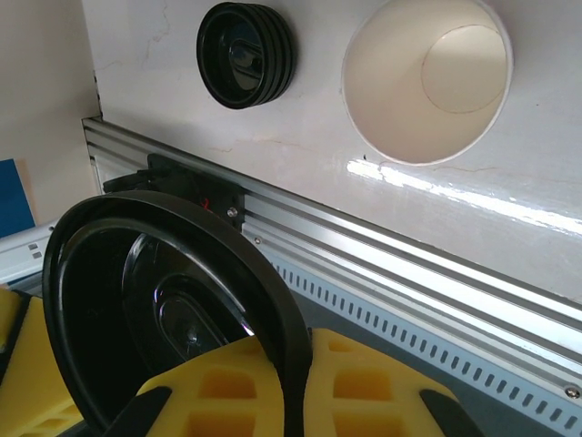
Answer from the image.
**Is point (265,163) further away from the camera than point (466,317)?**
yes

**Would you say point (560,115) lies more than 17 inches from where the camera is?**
no

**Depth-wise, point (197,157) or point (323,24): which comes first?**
point (323,24)

